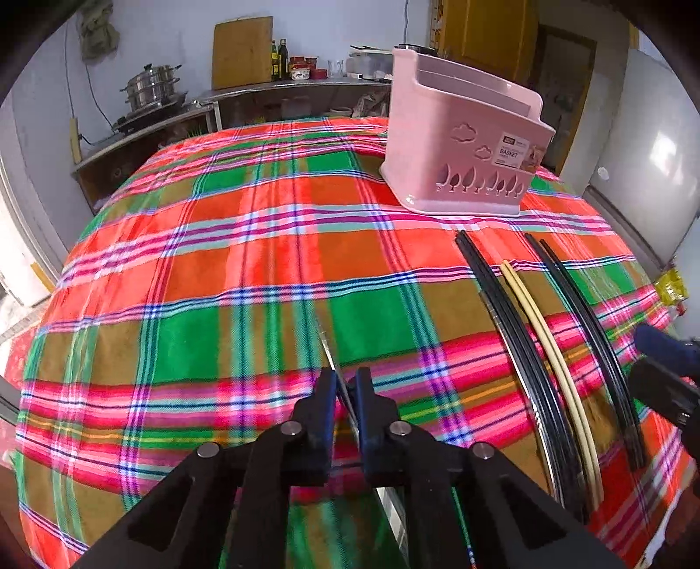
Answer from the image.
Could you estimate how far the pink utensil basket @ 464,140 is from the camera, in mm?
168 mm.

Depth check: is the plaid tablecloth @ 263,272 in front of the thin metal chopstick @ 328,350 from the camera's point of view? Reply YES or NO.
NO.

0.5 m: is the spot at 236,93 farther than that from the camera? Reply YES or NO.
YES.

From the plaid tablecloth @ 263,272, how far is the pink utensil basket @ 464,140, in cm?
18 cm.

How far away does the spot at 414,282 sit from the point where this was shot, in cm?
17 cm.

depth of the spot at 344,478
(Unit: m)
0.10 m.

